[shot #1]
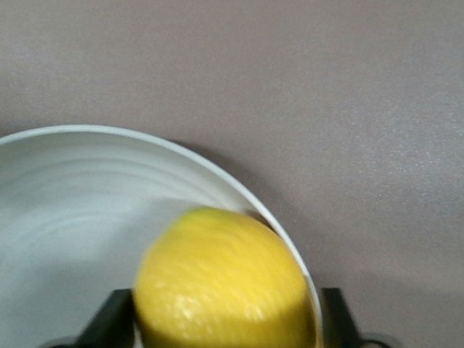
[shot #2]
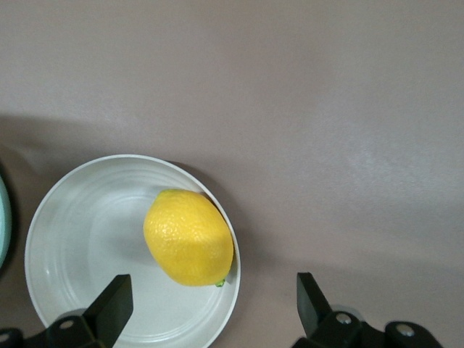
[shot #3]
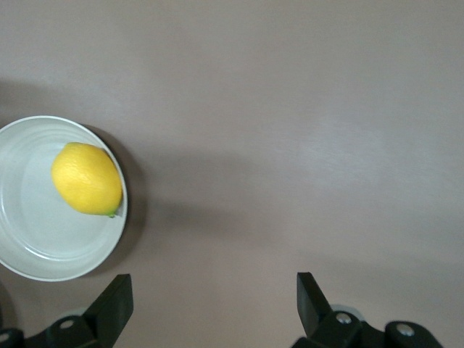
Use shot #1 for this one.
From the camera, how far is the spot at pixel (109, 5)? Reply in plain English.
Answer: Somewhere near 19.3 centimetres.
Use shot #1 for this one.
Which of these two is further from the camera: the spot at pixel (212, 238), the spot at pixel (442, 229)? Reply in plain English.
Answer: I think the spot at pixel (442, 229).
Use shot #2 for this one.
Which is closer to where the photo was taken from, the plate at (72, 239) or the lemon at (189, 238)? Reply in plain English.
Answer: The lemon is in front.
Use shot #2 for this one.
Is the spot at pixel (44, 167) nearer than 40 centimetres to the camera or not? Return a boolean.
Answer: true
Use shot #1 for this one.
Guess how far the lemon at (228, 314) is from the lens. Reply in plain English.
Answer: I'd estimate 13.2 centimetres.
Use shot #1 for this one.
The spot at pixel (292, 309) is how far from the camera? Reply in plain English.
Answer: Approximately 13.9 centimetres.
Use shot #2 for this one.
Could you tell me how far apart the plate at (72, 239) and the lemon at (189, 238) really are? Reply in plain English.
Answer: Looks like 13.4 centimetres.
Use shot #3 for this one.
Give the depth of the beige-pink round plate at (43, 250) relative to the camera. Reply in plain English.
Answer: Around 35.1 centimetres.
